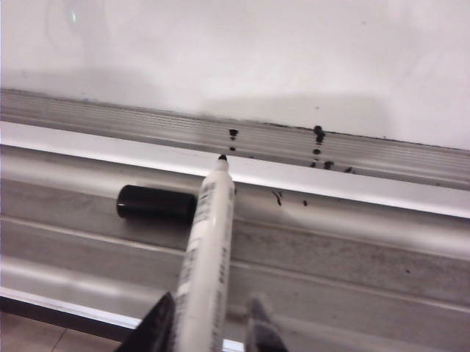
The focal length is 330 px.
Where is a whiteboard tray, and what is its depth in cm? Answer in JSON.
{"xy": [352, 243], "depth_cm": 13.9}
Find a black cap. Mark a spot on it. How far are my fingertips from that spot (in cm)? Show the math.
Where the fingertips would meet: at (208, 304), depth: about 9.6 cm
Black cap: at (156, 202), depth: about 14.7 cm
Ahead = object depth - fingertip depth = 14.7 - 9.6 = 5.1 cm
Right of the fingertips: about -2.8 cm
Down from the fingertips: about -2.5 cm
Total distance = sqrt(ahead^2 + right^2 + down^2) = sqrt(5.1^2 + (-2.8)^2 + (-2.5)^2) = 6.3 cm
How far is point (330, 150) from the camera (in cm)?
14.5
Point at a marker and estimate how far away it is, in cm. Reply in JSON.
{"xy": [207, 253], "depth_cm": 9.6}
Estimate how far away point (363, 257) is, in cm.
13.3
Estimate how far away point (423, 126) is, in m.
0.134
